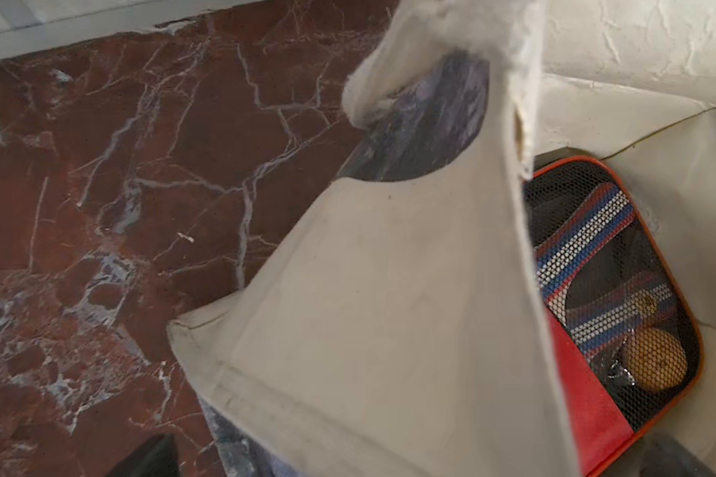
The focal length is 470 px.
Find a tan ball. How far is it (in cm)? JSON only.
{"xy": [654, 357], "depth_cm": 31.4}
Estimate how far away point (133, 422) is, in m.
0.296
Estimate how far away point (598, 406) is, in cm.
28.2
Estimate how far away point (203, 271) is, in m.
0.326
